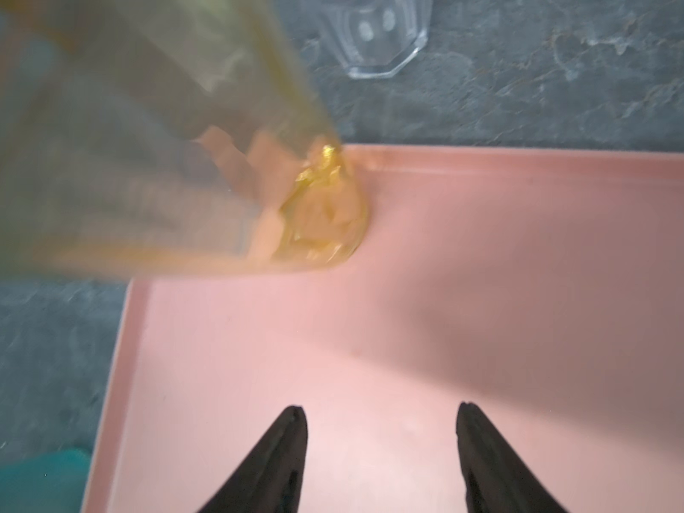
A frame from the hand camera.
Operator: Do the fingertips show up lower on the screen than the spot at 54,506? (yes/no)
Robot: No.
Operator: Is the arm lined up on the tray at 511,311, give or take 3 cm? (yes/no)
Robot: No.
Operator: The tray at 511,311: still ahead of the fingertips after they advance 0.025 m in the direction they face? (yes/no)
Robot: Yes.
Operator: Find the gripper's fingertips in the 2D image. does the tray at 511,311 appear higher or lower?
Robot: Higher.
